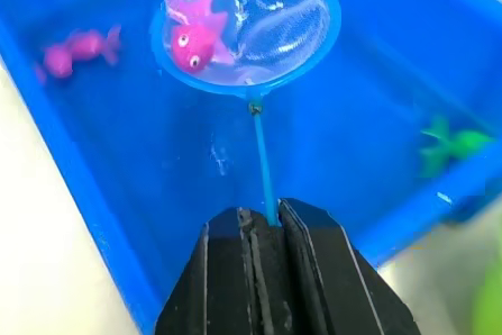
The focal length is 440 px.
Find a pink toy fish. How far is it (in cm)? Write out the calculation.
Pixel: (197, 46)
Edge pixels: (172, 33), (224, 26)
Apparent span = sqrt((224 - 172)^2 + (33 - 26)^2) = 52 px
True span ≈ 2.2 cm
Depth = focal length * true span / apparent span = 440 * 2.2 / 52 = 18.6 cm
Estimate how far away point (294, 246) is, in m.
0.07
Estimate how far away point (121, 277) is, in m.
0.14
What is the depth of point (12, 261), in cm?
24.6
